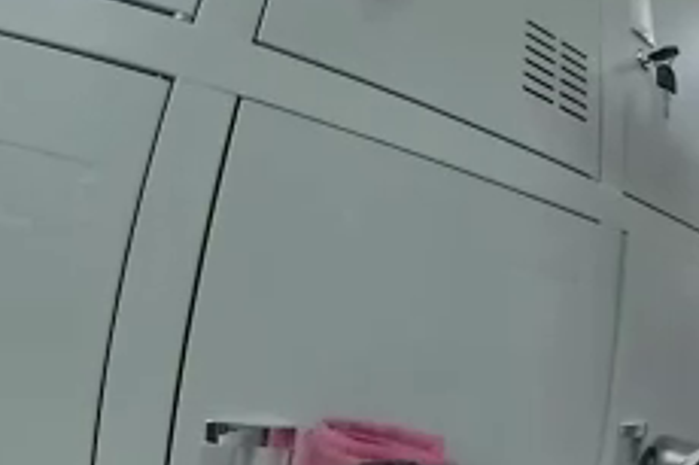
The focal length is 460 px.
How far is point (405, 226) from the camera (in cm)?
24.1
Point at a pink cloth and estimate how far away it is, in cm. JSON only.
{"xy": [332, 445], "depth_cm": 19.4}
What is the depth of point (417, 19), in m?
0.26
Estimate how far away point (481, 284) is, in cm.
26.2
